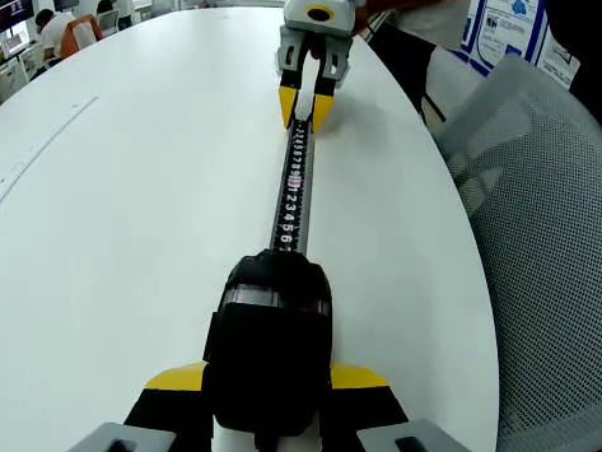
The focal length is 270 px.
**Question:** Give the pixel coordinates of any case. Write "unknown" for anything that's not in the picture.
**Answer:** (270, 336)

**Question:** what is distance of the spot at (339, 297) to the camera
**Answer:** 18.9 cm

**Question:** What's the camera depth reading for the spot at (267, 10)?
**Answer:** 111.7 cm

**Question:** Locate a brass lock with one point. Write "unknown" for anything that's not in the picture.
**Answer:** unknown

